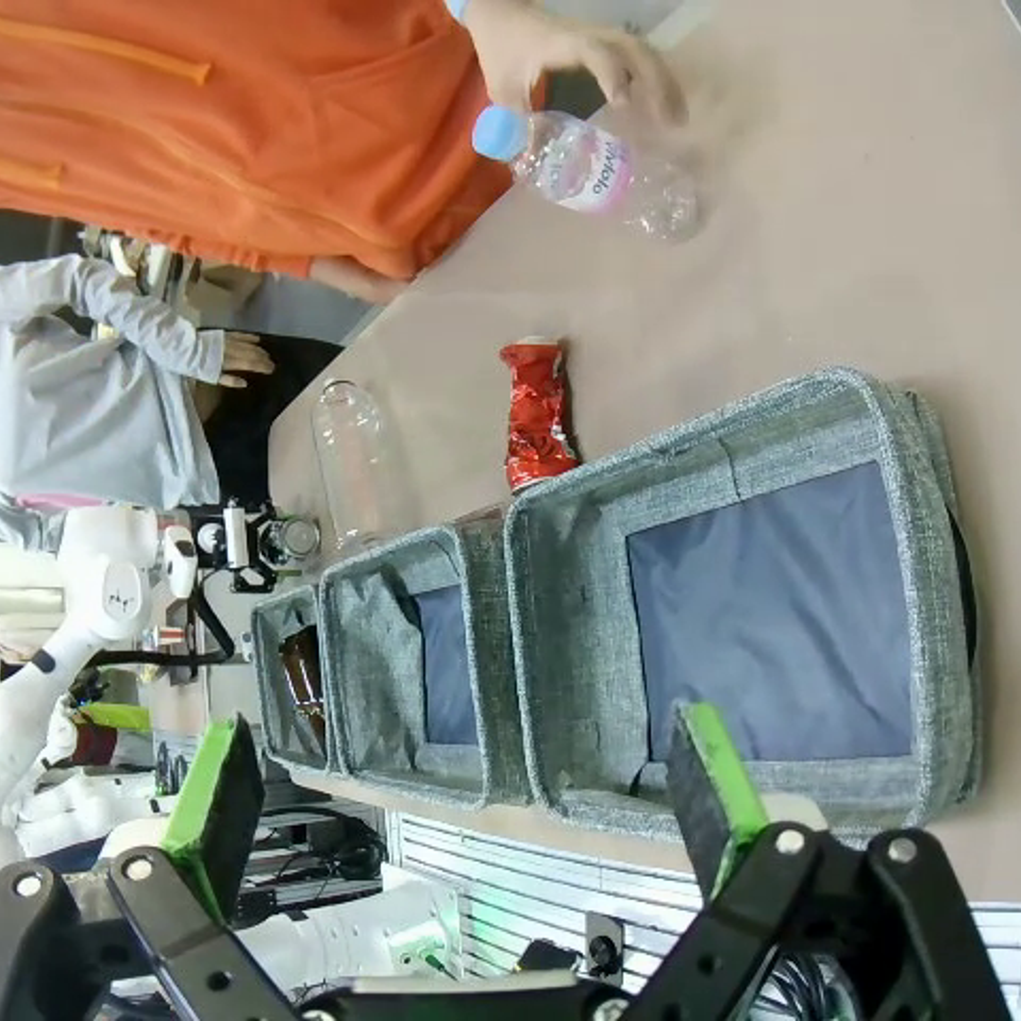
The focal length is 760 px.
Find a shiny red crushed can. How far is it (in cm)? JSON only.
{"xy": [539, 445], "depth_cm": 59.2}
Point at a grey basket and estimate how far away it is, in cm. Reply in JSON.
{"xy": [822, 424], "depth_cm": 38.5}
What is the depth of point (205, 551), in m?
0.964
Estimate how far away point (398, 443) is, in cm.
86.7
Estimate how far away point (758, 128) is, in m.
0.433
